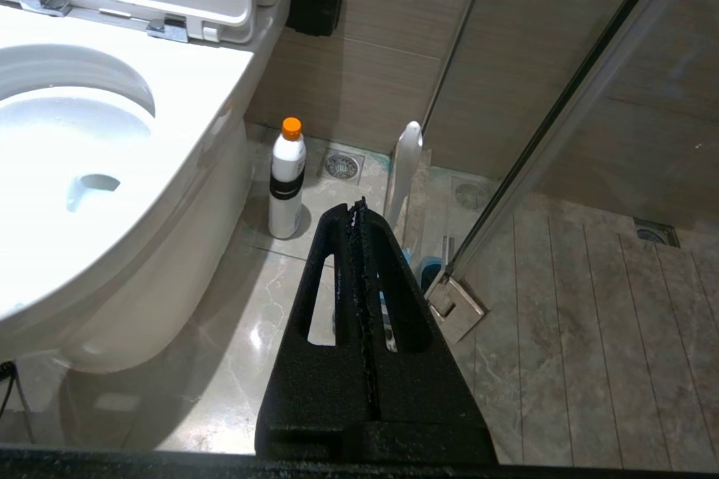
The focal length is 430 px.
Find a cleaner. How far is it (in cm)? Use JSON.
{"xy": [287, 178], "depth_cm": 76.9}
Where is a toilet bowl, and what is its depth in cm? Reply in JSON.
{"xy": [7, 192], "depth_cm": 57.7}
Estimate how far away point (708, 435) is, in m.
0.72
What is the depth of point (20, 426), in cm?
66.3
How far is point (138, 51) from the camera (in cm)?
55.6
